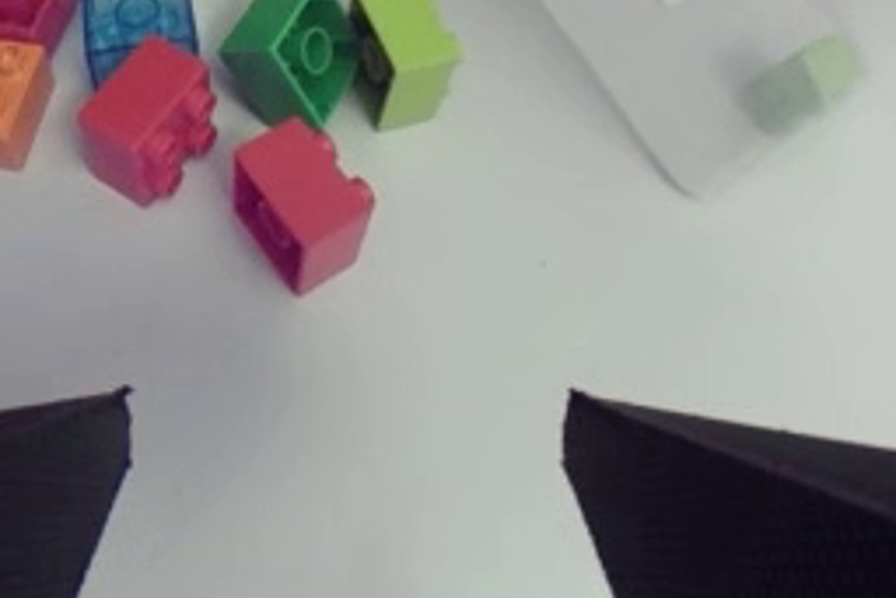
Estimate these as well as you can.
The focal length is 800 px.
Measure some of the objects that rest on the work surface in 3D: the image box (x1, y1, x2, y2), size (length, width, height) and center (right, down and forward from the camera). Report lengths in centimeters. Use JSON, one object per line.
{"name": "red toy block", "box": [234, 119, 374, 294], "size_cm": [3.4, 2.3, 3.2], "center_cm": [-3.7, -2.1, 19.7]}
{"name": "red toy block", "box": [77, 35, 217, 206], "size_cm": [3.3, 2.5, 3.1], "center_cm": [-7.6, -4.2, 19.5]}

